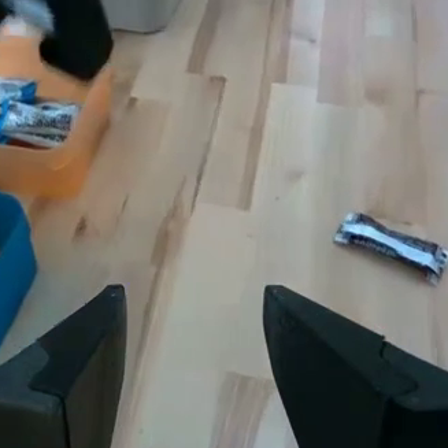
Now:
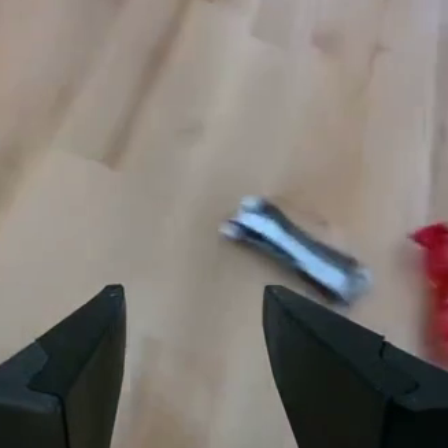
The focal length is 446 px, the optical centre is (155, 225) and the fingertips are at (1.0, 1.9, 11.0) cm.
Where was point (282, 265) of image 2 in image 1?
[385, 255]
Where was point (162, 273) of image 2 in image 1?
[298, 273]
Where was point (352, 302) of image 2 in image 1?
[441, 273]
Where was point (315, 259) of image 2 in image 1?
[409, 248]
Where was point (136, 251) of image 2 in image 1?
[276, 262]
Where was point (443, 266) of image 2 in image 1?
out of view
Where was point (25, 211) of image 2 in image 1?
[194, 248]
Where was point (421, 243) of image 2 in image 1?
out of view
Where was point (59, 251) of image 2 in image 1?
[223, 270]
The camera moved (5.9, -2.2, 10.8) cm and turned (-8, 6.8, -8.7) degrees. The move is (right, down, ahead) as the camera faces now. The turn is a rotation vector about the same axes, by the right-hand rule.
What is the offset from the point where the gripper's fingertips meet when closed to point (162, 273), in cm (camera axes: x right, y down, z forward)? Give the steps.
Match in image 1: (298, 273)
Lens distortion: small
Without the rotation = (298, 273) rotated by (8, -6.8, 8.7) degrees = (237, 227)
Parallax in x = 237 − 162 = 75 px
Pixels from centre = 237 − 155 = 82 px
Depth = (focal length × move right − pixels from centre × move ahead) ÷ parallax = (446 × 5.9 − 82 × 10.8) ÷ 75 = (2631.4 − 885.6) ÷ 75 = 1745.8 ÷ 75 = 23.3 cm
Right of the camera = (x − centre x) × depth ÷ focal length = (162 − 155) × 23.3 ÷ 446 = 0.4 cm
Down from the camera = (y − centre y) × depth ÷ focal length = (273 − 225) × 23.3 ÷ 446 = 2.5 cm
From the fingertips = (right, down, depth) − fingertips = (0.4, 2.5, 23.3) − (1.0, 1.9, 11.0) = (-0.6, 0.6, 12.3) cm
Between the fingers? no
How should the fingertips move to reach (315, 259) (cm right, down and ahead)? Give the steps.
Match in image 1: (409, 248)
Lens distortion: small
Without the rotation = (409, 248) rotated by (8, -6.8, 8.7) degrees = (341, 218)
Parallax in y = 218 − 259 = -41 px
Pixels from centre = 218 − 225 = -7 px
Depth = (focal length × move down − pixels from centre × move ahead) ÷ parallax = (446 × (-2.2) − (-7) × 10.8) ÷ (-41) = (-981.2 − (-75.6)) ÷ (-41) = -905.6 ÷ (-41) = 22.1 cm
Right of the camera = (x − centre x) × depth ÷ focal length = (315 − 155) × 22.1 ÷ 446 = 7.9 cm
Down from the camera = (y − centre y) × depth ÷ focal length = (259 − 225) × 22.1 ÷ 446 = 1.7 cm
From the fingertips = (right, down, depth) − fingertips = (7.9, 1.7, 22.1) − (1.0, 1.9, 11.0) = (6.9, -0.2, 11.1) cm
Between the fingers? no
